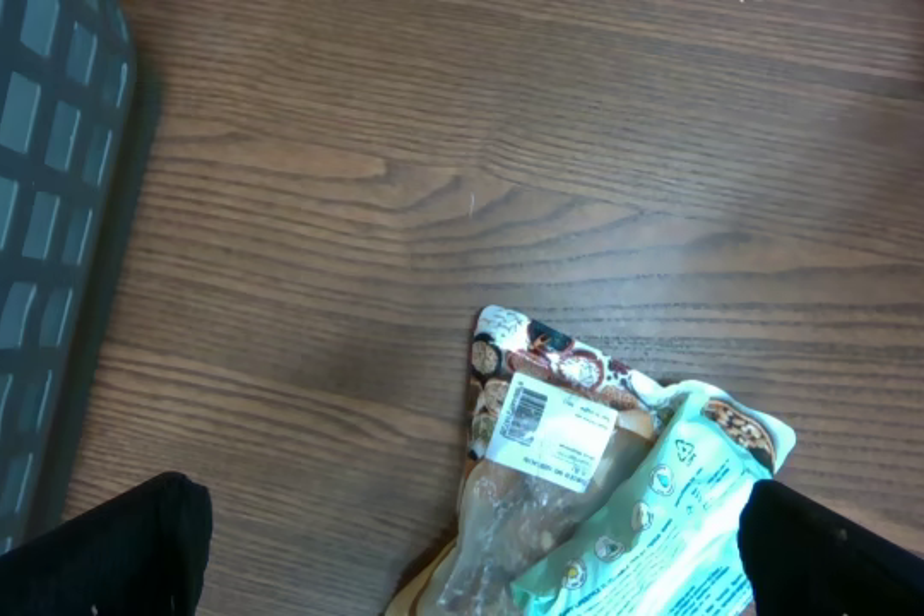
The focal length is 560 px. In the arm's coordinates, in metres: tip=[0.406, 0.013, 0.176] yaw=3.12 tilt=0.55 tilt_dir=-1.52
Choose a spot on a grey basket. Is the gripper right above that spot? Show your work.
Grey basket: at (26, 60)
Where the gripper would land: (479, 417)
Error right in the image ≈ -0.157 m
Error up in the image ≈ 0.126 m
Image right, in the arm's axes = (cos(yaw), sin(yaw)) = (cos(3.12), sin(3.12)) = (-1.000, 0.022)
Image up, in the arm's axes = (-sin(yaw), cos(yaw)) = (-0.022, -1.000)
Move = error right * image right + error up * image up = -0.157 * (-1.000, 0.022) + 0.126 * (-0.022, -1.000) = (0.154, -0.129) m
Goal = tip + move = (0.406, 0.013) + (0.154, -0.129) = (0.560, -0.116) m
Distance to move = sqrt(0.154^2 + (-0.129)^2) = 0.201 m
Lined up (within 0.02 m)? 0.201 >= 0.02, so no
